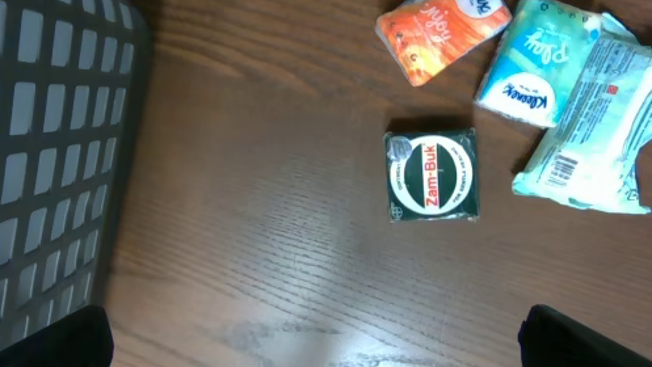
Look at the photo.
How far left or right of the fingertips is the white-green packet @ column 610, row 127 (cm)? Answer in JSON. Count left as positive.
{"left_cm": -18.3}
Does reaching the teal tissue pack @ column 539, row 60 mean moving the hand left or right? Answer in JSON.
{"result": "right"}
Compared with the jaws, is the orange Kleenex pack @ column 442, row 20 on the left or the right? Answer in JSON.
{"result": "right"}
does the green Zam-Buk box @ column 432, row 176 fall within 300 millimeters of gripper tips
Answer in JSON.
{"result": true}
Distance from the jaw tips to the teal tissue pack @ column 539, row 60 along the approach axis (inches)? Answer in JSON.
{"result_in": 8.0}
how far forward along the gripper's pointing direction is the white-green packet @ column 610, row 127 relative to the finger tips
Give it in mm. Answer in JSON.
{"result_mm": 177}
